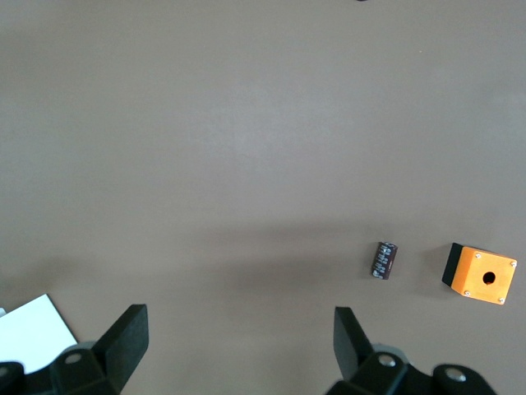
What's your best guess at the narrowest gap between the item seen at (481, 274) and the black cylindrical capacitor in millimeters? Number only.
102
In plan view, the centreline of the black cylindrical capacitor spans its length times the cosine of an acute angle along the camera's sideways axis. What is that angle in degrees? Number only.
76
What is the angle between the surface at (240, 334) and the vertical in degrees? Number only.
90
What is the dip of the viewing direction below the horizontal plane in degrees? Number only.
84
